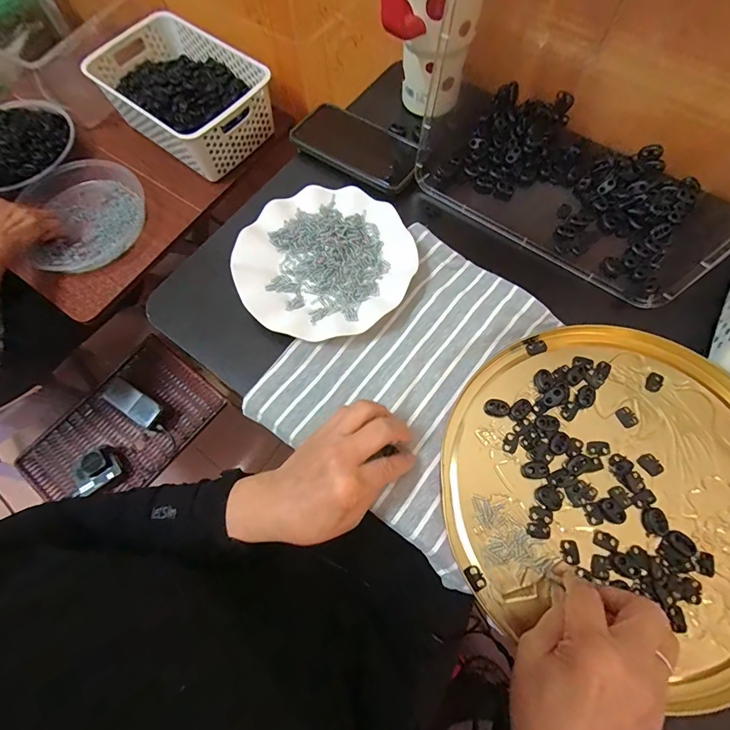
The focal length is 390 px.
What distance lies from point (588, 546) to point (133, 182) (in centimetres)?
91.4

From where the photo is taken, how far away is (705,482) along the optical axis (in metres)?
0.339

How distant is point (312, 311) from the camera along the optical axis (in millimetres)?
408

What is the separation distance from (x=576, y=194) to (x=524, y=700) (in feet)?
1.593

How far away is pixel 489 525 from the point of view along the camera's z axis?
0.335 metres

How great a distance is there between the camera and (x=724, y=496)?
0.334m

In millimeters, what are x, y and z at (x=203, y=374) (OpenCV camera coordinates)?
(-345, 20, 843)

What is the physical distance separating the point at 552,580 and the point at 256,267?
15.74 inches

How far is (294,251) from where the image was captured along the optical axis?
0.435m

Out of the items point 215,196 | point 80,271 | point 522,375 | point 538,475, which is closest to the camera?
point 538,475

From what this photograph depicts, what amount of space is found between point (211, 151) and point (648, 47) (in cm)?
64.2

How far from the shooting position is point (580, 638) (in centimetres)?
24.2

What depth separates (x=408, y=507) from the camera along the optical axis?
1.135 ft

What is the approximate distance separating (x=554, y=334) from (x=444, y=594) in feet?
0.979

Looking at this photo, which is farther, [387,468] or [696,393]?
[696,393]

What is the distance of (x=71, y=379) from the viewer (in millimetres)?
1005

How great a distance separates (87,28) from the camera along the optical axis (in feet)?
2.471

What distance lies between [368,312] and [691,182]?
0.377 meters

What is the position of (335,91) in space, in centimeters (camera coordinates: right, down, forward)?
(-5.1, -46.6, 67.3)

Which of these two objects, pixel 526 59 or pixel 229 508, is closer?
pixel 229 508

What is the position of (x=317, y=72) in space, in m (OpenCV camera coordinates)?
(-0.090, -0.550, 0.743)

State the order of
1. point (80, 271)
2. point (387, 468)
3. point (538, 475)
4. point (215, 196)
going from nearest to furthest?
point (387, 468)
point (538, 475)
point (80, 271)
point (215, 196)

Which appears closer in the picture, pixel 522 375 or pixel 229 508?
pixel 229 508
